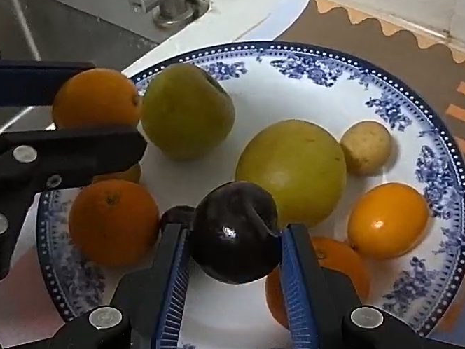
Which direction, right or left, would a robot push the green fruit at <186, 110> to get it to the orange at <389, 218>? Right.
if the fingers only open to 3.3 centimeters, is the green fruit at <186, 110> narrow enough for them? No.
